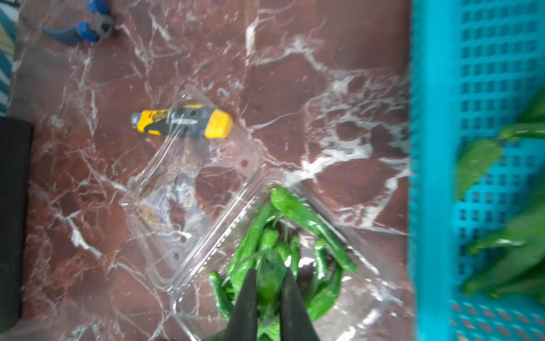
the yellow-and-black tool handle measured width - 0.034 m
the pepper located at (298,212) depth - 0.188 m
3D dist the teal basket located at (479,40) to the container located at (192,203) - 0.332 m
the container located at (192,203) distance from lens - 0.247 m
